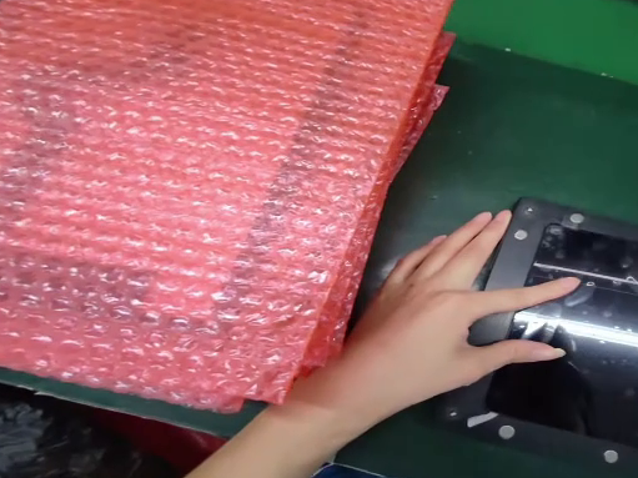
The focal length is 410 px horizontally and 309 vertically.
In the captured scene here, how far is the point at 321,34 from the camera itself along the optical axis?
0.716 feet

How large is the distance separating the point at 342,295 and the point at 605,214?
7.76 inches

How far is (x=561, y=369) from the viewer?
0.663 ft

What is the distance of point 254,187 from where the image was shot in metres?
0.195

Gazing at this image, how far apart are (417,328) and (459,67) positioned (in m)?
0.270

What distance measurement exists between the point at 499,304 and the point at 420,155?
15.4cm

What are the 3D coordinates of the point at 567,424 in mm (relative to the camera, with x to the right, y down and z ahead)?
(132, 137, 197)

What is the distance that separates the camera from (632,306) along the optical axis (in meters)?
0.202

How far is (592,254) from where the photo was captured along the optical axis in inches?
8.81

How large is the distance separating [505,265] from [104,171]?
0.205 m

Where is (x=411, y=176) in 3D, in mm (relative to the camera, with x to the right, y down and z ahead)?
(63, -58, 287)

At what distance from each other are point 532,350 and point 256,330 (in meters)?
0.145

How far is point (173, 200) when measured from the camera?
19.8cm

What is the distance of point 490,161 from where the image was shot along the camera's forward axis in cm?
27.6

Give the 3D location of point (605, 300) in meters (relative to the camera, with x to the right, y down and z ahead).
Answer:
(0.166, 0.050, 0.209)

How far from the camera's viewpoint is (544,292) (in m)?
0.213

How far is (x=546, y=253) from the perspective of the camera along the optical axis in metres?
0.233

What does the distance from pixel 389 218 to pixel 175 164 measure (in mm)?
130
